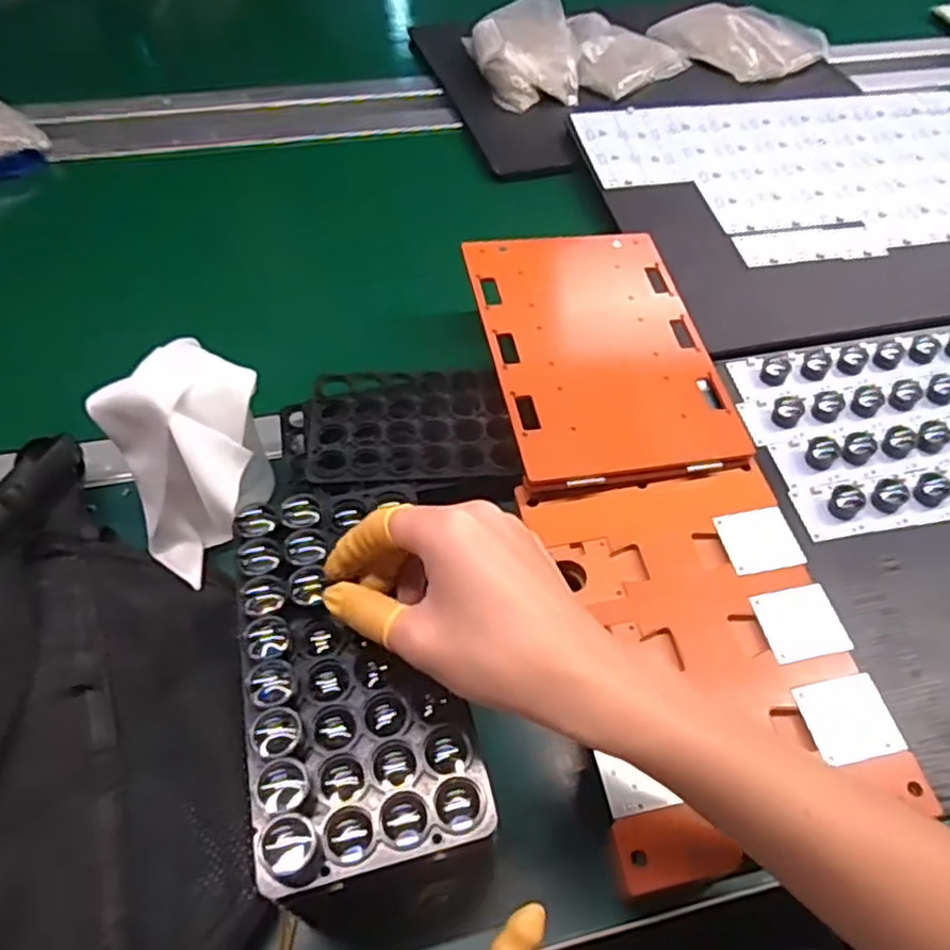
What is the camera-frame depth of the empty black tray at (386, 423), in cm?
52.5
